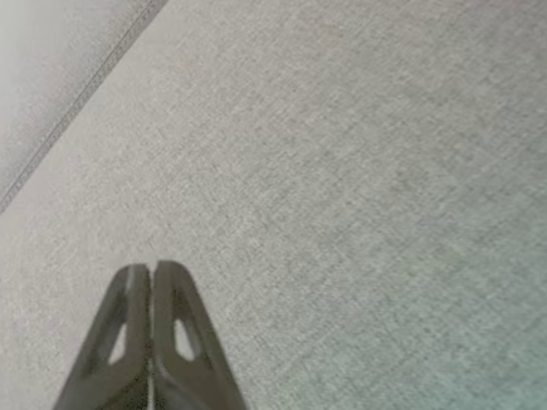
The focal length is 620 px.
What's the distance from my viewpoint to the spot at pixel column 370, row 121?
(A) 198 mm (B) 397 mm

A

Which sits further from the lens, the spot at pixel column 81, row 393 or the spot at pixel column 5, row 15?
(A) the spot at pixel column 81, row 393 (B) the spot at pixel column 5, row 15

B

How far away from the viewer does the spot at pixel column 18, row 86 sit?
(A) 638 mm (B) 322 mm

A

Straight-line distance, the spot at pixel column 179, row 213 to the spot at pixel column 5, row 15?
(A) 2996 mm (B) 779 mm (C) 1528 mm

B

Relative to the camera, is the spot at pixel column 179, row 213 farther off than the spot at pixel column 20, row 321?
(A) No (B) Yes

A

